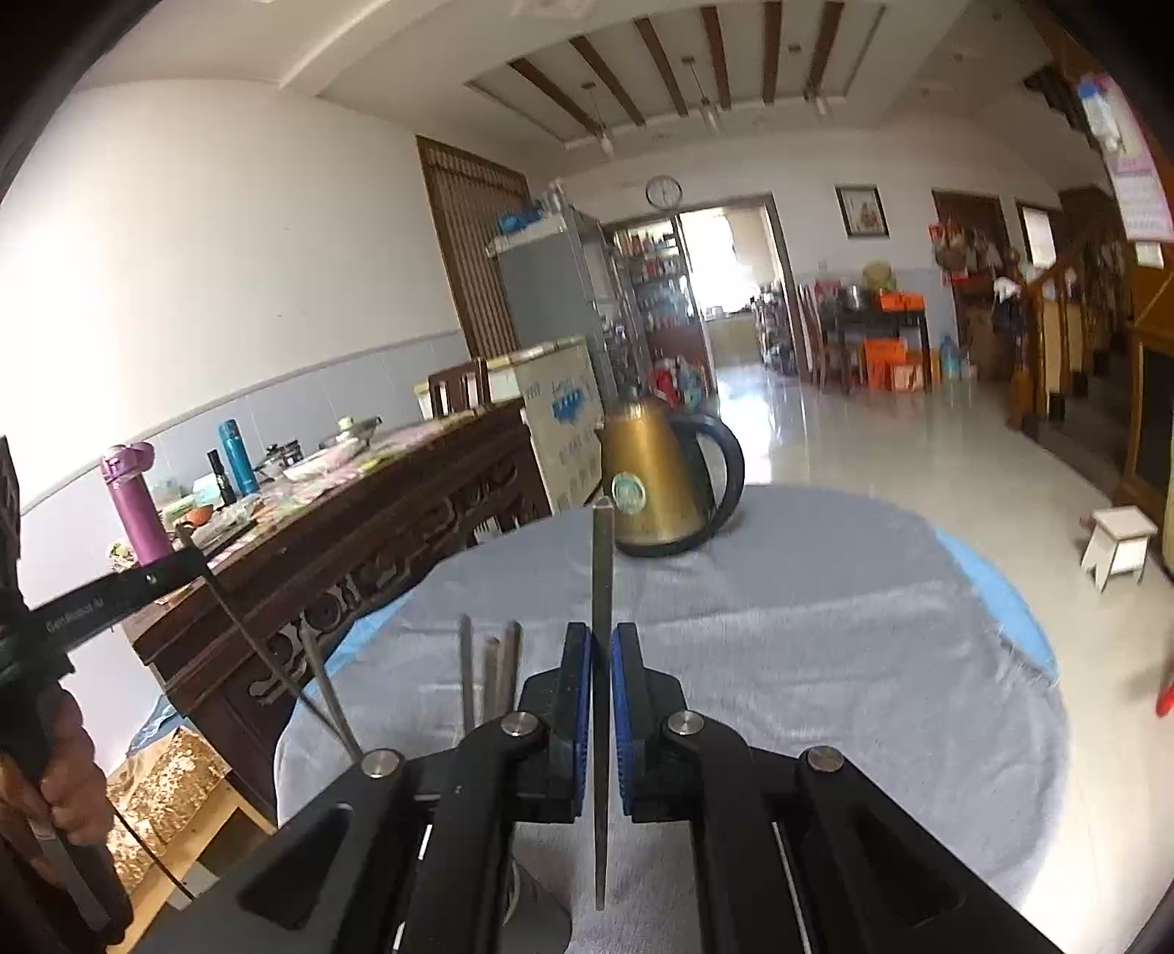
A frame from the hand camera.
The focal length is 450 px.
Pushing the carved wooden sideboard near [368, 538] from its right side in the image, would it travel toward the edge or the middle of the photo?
the edge
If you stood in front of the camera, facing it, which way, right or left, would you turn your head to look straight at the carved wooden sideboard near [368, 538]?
right
